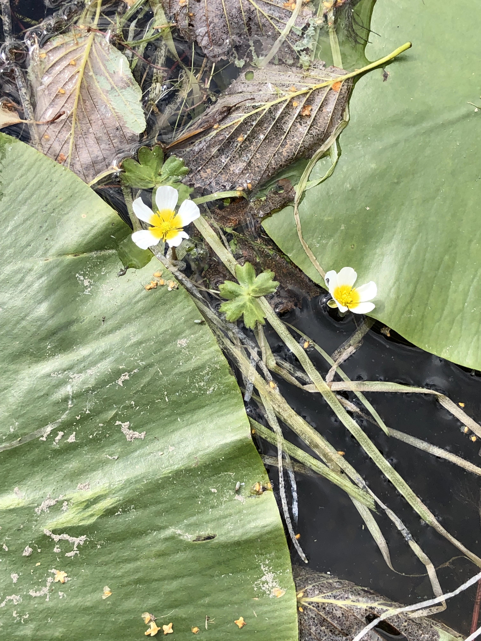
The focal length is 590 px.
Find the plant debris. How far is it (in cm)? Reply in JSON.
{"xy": [265, 125], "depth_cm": 18.2}
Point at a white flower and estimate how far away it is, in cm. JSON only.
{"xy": [164, 219], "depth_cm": 17.8}
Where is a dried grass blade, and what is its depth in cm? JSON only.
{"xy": [281, 471], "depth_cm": 18.5}
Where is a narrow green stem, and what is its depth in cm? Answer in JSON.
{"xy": [315, 465], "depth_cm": 18.7}
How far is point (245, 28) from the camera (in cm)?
18.7
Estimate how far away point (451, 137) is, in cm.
16.1
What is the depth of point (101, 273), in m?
0.161
